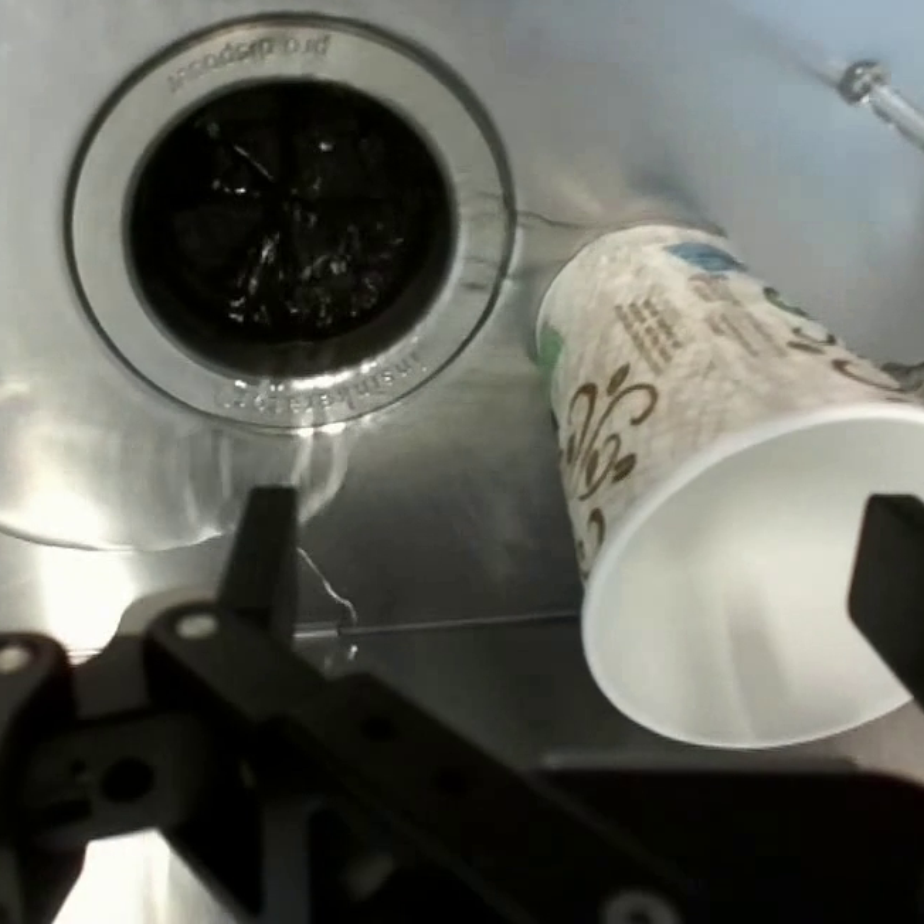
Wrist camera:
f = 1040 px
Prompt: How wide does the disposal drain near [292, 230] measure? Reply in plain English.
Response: Somewhere near 11.6 centimetres.

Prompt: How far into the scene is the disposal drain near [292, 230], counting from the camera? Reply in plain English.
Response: I'd say 29.0 centimetres.

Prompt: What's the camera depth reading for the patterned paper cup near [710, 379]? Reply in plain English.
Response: The depth is 20.3 centimetres.

